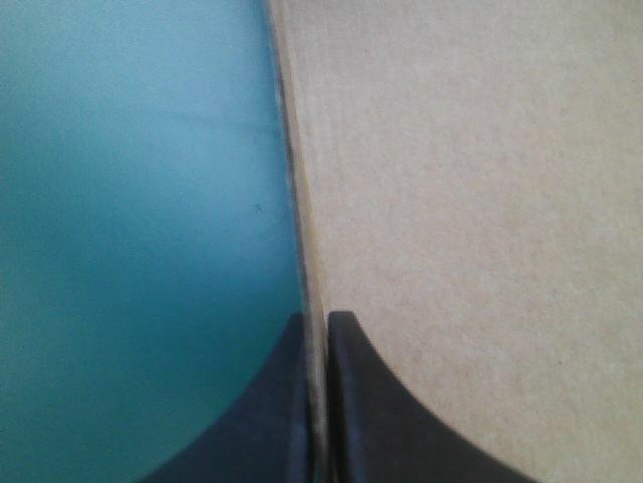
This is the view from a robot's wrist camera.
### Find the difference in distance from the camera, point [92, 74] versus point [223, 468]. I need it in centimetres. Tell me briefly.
by 15.7cm

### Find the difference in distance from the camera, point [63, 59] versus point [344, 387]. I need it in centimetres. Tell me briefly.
by 13.5cm

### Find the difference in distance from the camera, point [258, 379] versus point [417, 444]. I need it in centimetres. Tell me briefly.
by 2.0cm

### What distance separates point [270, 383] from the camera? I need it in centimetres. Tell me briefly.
About 8.5cm from the camera.

